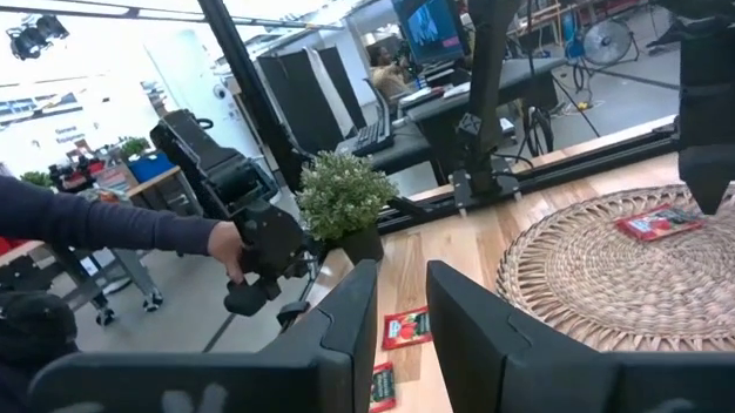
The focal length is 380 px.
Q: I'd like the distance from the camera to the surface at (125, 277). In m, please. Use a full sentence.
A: Looking through the camera, the surface at (125, 277) is about 3.36 metres away.
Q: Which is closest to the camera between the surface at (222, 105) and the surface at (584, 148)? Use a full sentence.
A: Of the surface at (222, 105) and the surface at (584, 148), the one in front from the camera's view is the surface at (584, 148).
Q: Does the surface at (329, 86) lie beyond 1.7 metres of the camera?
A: yep
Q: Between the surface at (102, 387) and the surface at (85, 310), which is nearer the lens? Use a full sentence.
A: Looking at the surface at (85, 310) and the surface at (102, 387), the camera sits closer to the surface at (102, 387).
